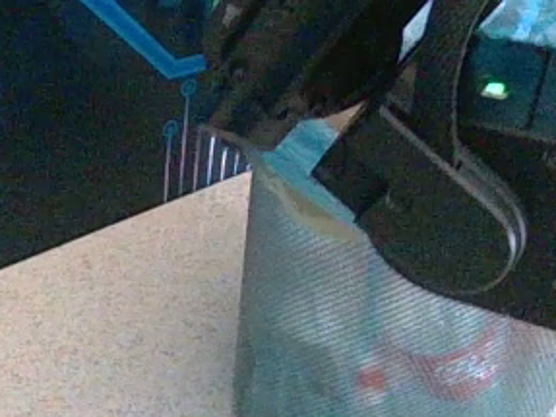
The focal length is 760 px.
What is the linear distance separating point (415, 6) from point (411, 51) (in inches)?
0.48

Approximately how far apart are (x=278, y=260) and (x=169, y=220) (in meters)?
0.328

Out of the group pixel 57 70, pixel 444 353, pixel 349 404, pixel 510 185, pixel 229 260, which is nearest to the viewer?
pixel 510 185

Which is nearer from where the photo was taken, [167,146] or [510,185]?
[510,185]

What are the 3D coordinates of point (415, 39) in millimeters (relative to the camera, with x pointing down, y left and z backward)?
(-46, -37, -203)

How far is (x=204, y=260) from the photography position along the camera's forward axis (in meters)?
0.692

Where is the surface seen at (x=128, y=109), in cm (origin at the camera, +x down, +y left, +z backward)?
(-8.6, 13.0, -65.1)

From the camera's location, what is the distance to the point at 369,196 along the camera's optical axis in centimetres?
20.1

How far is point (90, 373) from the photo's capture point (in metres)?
0.573

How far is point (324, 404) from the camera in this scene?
1.472 feet

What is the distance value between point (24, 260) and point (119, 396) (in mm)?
168

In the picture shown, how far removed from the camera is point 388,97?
18.7 cm

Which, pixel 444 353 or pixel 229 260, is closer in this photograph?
pixel 444 353

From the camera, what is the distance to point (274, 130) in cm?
21.5

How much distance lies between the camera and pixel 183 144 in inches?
28.52

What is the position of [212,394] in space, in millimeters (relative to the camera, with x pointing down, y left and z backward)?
(140, 50, -578)

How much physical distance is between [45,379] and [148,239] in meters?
0.180

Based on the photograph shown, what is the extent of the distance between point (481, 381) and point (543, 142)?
0.249 m

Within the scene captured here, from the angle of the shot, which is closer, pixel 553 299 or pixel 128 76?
pixel 553 299

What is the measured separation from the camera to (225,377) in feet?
1.943

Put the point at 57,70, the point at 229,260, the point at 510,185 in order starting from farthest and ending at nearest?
1. the point at 229,260
2. the point at 57,70
3. the point at 510,185

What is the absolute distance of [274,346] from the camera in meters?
0.462

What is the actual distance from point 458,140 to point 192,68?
1.712ft
